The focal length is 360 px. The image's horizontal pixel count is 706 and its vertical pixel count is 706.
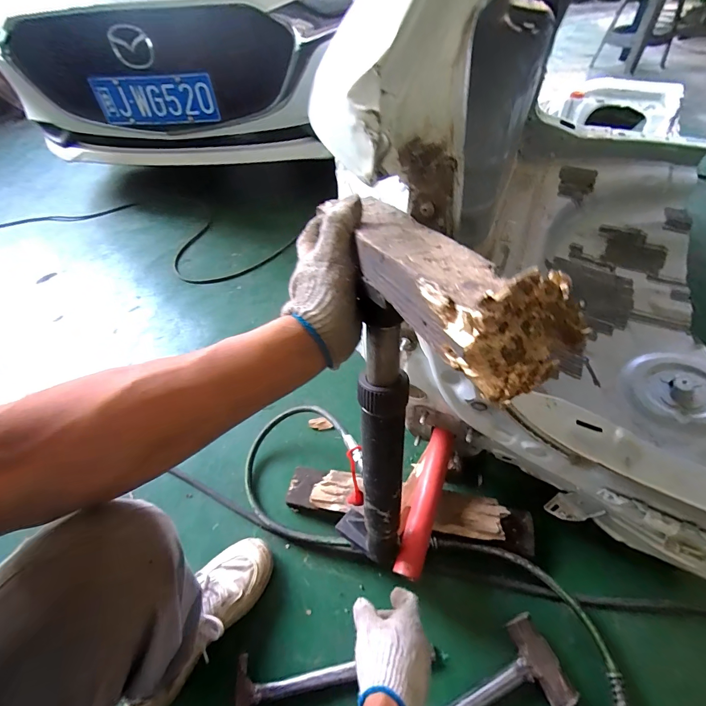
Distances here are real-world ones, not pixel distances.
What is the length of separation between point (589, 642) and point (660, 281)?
2.783 feet

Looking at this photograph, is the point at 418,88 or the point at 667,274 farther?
the point at 667,274

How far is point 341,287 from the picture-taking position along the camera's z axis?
0.930 ft

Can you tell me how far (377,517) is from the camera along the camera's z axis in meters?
0.504

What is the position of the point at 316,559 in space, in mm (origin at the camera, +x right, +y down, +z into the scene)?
(-68, 378, 657)

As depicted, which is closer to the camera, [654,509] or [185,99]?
[654,509]

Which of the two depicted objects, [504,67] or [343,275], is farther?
[504,67]

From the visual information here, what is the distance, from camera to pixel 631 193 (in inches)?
40.14

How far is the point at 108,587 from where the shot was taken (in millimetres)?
251

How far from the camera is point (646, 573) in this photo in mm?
621

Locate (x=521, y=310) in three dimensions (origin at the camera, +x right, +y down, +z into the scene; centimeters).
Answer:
(6.7, -1.7, 14.2)

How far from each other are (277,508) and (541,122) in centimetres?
125.3

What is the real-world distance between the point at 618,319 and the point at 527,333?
0.953 meters

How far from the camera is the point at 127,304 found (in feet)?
3.957

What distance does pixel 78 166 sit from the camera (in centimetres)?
211.2

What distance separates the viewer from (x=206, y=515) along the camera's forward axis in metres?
0.721

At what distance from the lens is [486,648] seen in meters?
0.556

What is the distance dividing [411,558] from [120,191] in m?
2.350

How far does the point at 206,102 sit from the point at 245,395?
146.8 cm

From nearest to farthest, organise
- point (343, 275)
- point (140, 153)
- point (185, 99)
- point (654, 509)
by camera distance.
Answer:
point (343, 275) → point (654, 509) → point (185, 99) → point (140, 153)

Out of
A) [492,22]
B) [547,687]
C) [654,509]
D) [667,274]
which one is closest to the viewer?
[654,509]

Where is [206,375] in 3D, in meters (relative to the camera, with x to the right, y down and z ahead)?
(-0.112, 0.017, 0.269)

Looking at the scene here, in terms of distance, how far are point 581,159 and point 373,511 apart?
1.189 metres
